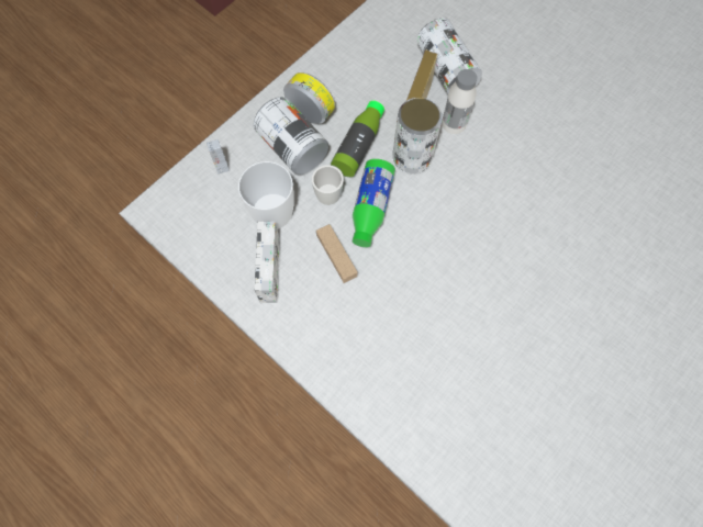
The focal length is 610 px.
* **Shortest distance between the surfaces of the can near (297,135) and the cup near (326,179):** 2.6 cm
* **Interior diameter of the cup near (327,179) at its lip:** 4.3 cm
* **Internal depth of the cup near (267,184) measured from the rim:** 8.8 cm
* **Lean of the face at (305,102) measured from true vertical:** 1 deg
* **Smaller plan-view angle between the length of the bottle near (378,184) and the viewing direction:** 13 deg
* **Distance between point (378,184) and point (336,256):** 12.8 cm
